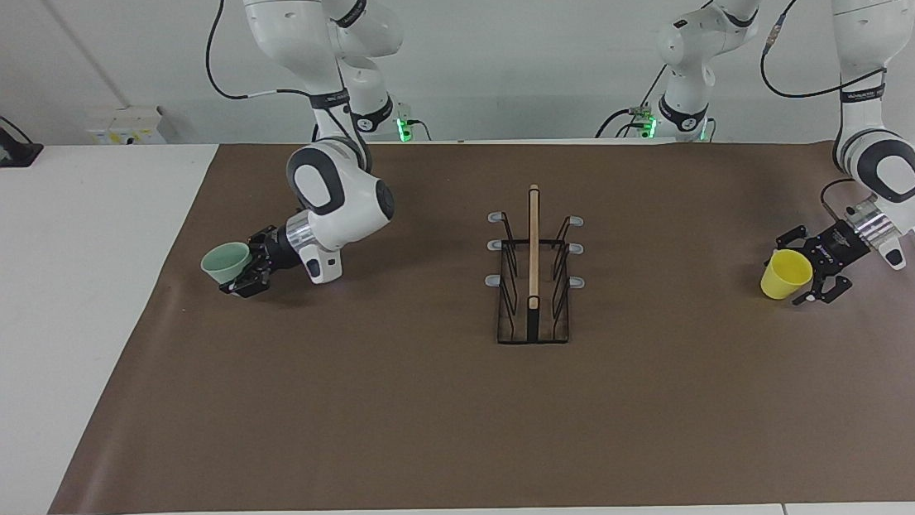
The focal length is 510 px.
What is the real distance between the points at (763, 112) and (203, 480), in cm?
208.6
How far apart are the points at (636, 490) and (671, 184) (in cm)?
66.6
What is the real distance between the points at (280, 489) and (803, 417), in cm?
86.6
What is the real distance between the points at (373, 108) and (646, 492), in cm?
102.7
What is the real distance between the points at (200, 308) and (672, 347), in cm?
89.5
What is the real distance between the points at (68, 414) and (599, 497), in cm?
88.8
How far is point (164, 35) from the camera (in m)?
1.627
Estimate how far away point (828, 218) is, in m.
1.133
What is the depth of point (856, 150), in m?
0.883
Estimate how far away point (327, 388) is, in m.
0.884
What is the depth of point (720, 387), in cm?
89.9
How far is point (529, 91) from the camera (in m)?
1.894
